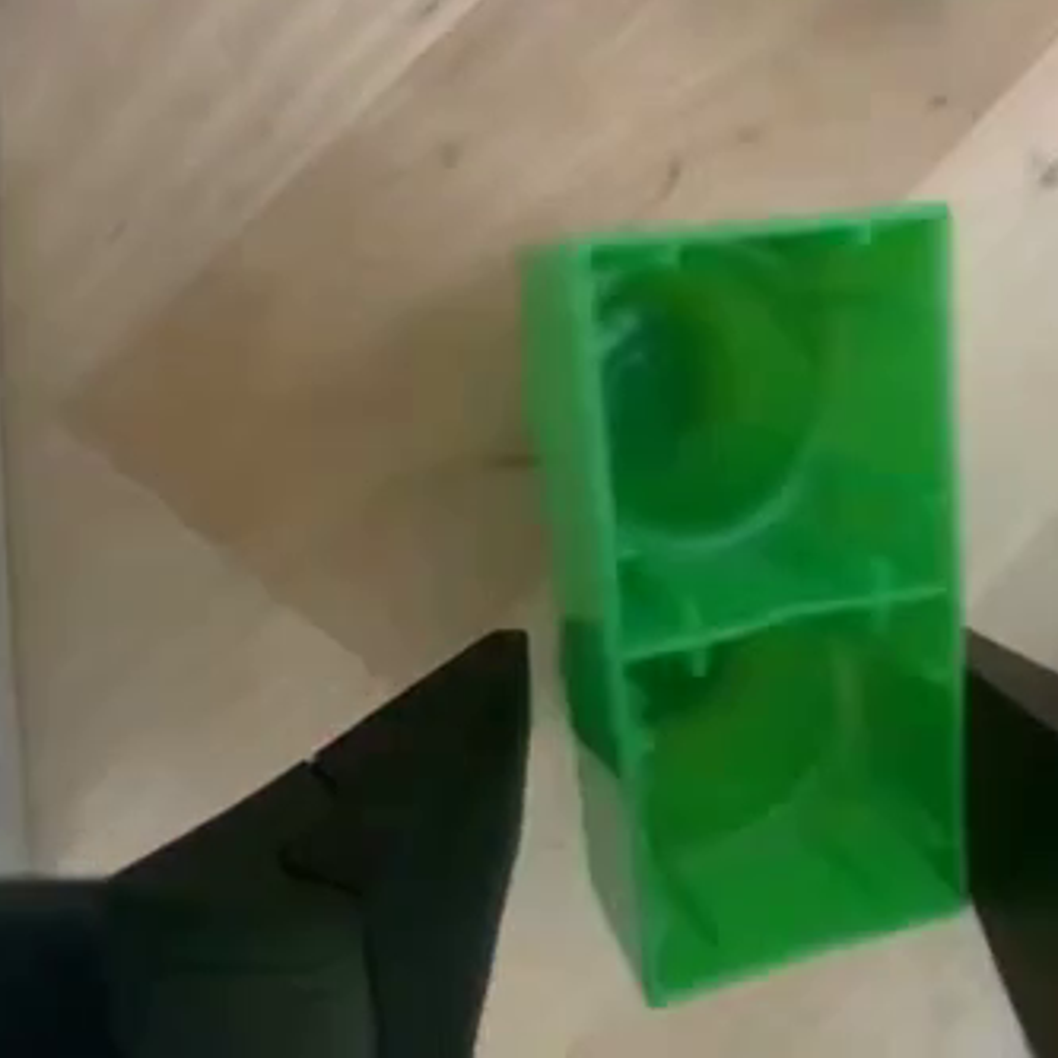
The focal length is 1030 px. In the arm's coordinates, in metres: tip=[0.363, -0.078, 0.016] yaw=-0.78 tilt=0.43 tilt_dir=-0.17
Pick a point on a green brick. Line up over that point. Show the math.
Green brick: at (748, 567)
Where the gripper would land: (721, 666)
Gap right in the picture ≈ -0.003 m
Gap up in the picture ≈ 0.013 m
Picture right, in the arm's axes = (cos(yaw), sin(yaw)) = (cos(-0.78), sin(-0.78)) = (0.711, -0.703)
Picture up, in the arm's axes = (-sin(yaw), cos(yaw)) = (0.703, 0.711)
Move = gap right × picture right + gap up × picture up = -0.003 × (0.711, -0.703) + 0.013 × (0.703, 0.711) = (0.007, 0.011) m
New position = tip + move = (0.363, -0.078) + (0.007, 0.011) = (0.370, -0.067) m
Length of the move = √(0.007² + 0.011²) = 0.013 m
Lined up to begin with (within 0.02 m)? 0.013 < 0.02, so yes
